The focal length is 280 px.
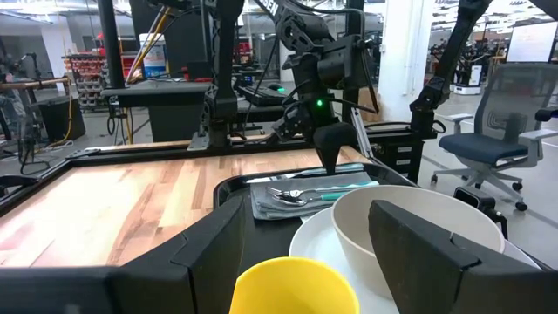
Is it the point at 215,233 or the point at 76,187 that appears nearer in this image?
the point at 215,233

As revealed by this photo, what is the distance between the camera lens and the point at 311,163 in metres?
0.694

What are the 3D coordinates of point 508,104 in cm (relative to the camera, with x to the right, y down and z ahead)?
(163.8, -40.2, 201.2)

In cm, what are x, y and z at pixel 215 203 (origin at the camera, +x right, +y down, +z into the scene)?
(-11.1, 7.3, 47.7)

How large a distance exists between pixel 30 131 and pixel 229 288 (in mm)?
4326

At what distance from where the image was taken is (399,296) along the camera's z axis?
83 millimetres

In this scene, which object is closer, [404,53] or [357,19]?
[357,19]

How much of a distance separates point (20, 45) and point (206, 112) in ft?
15.665

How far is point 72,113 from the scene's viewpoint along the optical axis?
3.555 metres

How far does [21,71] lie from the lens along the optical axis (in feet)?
11.529

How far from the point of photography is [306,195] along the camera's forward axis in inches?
19.72

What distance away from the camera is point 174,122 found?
260.7 centimetres

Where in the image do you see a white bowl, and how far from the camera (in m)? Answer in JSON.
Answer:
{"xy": [353, 229], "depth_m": 0.374}

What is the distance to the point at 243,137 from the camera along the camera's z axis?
2.653 ft

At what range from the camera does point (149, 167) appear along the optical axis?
699 millimetres

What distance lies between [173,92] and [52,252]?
32.81 inches

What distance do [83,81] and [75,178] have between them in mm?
4258

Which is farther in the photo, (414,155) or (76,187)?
(414,155)
